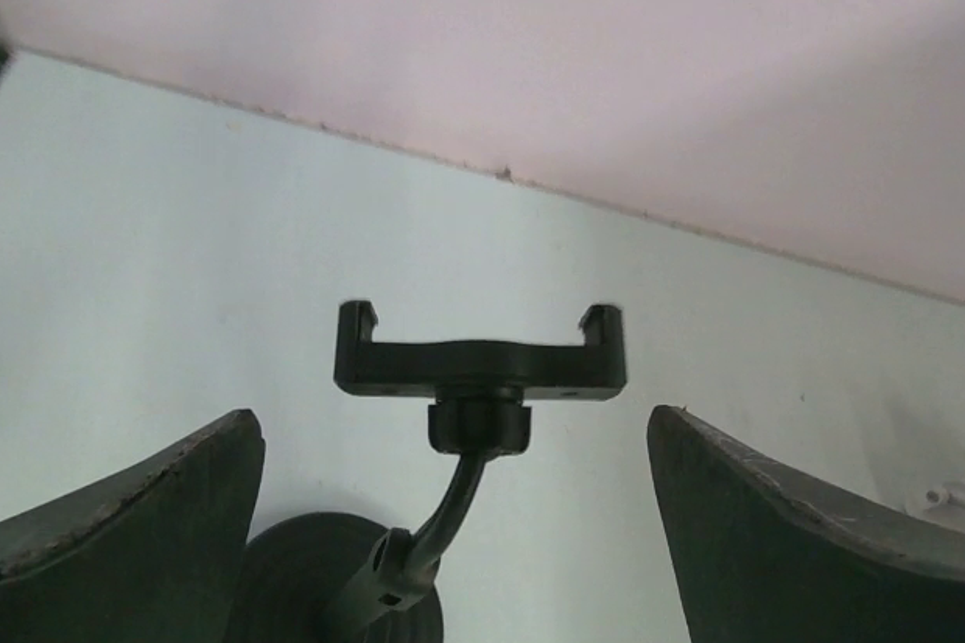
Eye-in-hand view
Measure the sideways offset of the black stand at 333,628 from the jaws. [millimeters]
left 52 mm
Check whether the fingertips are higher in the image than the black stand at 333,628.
yes
